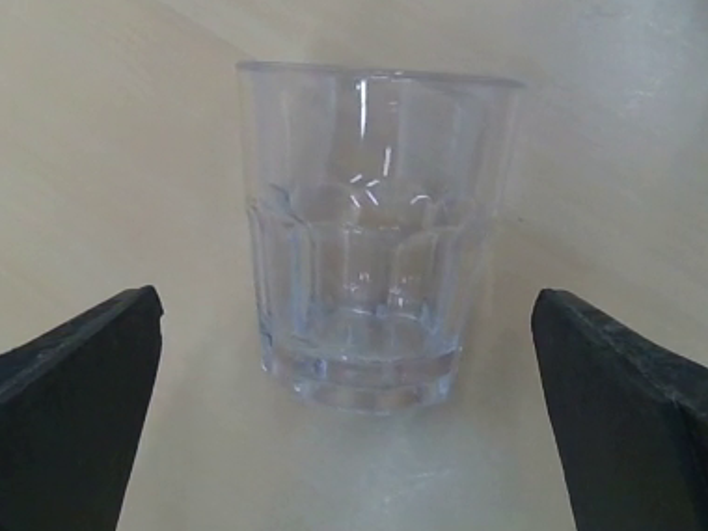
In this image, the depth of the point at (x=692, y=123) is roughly 17.4 cm.
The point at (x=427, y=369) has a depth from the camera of 16.4 cm.
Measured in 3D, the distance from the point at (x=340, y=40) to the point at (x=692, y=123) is 9.3 cm.
